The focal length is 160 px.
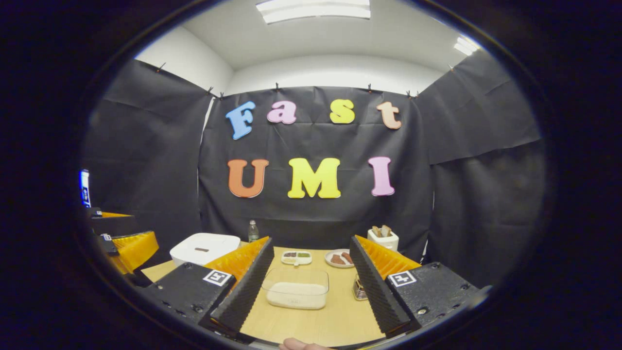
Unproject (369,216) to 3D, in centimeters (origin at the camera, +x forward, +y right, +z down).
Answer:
(101.1, 39.9, 30.4)

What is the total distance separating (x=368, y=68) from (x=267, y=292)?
2.276 meters

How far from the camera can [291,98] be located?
1.153m

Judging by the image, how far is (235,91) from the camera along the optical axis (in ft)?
4.545

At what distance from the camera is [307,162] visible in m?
1.102

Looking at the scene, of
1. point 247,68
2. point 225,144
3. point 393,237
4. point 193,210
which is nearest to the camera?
point 393,237

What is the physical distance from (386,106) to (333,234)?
49.55 inches

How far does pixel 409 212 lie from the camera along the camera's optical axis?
38.76 inches

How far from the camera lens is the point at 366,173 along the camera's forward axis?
3.467 ft

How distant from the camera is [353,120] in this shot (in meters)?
1.128

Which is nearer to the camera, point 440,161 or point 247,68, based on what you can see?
point 440,161

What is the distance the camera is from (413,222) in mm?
968

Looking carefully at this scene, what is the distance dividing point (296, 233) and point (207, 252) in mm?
691

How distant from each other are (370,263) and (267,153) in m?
1.084

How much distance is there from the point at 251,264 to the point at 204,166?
1.186 m

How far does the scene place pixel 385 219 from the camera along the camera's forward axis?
39.42 inches

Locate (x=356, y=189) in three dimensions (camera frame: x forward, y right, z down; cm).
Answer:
(104.6, 30.3, 8.7)

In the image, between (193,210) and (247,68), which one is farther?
(247,68)

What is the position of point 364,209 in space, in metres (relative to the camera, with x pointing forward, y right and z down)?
(1.017, 0.361, 0.247)

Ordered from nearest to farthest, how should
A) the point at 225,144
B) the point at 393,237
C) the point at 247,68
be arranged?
the point at 393,237, the point at 225,144, the point at 247,68

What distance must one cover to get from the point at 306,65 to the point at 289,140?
1.212 metres

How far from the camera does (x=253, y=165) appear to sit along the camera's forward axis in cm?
106.8

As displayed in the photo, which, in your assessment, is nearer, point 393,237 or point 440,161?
point 393,237
